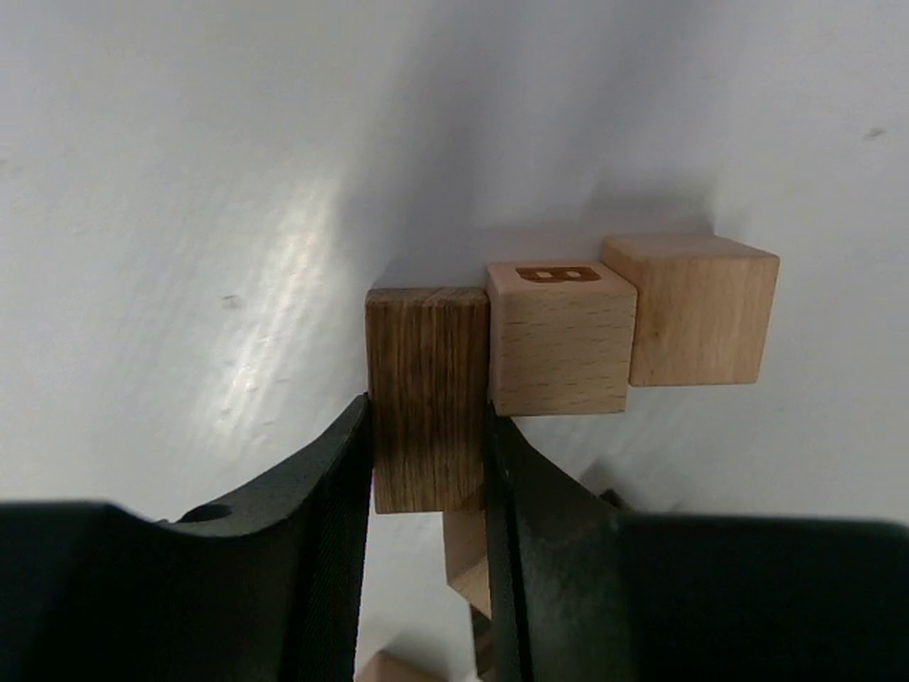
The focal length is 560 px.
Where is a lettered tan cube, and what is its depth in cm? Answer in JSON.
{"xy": [561, 341], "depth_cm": 12.0}
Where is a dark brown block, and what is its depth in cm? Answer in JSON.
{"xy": [426, 355], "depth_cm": 13.4}
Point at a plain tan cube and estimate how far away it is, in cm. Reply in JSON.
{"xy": [696, 313], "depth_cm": 11.9}
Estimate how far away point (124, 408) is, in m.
0.152
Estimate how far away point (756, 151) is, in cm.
13.6
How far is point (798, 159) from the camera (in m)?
0.137
